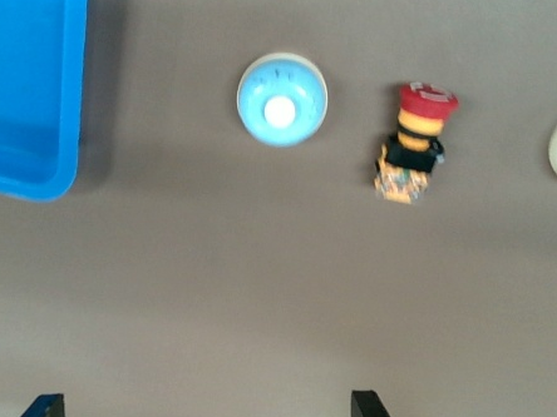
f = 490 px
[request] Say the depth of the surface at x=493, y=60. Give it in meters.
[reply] 0.339 meters
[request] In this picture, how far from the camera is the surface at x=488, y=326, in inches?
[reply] 17.1 inches
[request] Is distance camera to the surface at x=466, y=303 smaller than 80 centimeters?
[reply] yes
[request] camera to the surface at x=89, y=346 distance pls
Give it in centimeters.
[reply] 47.1 centimeters
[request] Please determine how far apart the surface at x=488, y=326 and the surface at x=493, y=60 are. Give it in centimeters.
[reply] 22.6 centimeters
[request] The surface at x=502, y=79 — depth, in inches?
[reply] 13.5 inches
